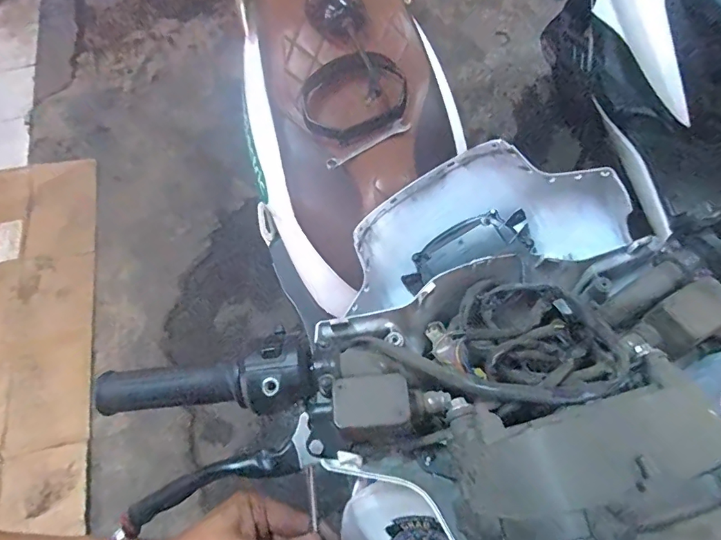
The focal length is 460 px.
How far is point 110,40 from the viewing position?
1.928 metres

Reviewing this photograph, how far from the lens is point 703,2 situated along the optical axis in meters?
1.137

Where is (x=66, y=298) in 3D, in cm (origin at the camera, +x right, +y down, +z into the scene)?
(-90.6, 8.7, 140.7)

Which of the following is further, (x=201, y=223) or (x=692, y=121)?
(x=201, y=223)

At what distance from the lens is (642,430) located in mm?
264

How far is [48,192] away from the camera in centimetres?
160.5

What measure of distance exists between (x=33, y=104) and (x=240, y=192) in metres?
0.917

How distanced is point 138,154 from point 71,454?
106.5 centimetres

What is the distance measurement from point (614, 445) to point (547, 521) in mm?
57

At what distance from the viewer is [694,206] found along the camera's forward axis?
1156 mm

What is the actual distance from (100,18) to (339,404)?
92.87 inches

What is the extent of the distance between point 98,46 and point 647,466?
2.319m

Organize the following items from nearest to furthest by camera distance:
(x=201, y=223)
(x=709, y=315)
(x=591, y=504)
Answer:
(x=591, y=504)
(x=709, y=315)
(x=201, y=223)

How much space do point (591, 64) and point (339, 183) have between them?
0.947 meters

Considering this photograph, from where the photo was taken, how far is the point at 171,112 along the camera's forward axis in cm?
179.1

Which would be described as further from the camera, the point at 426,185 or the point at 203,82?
the point at 203,82

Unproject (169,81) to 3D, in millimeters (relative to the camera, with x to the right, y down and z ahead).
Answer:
(-760, -753, 1815)

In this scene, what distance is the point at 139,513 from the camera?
0.348 metres

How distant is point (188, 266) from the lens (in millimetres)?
1509

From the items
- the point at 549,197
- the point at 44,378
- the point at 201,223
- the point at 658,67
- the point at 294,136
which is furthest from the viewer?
the point at 201,223

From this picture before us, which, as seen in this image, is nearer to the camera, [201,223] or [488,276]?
[488,276]

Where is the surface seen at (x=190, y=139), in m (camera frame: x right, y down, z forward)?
(-0.653, -0.500, 1.751)

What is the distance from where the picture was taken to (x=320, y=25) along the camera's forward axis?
2.650 feet
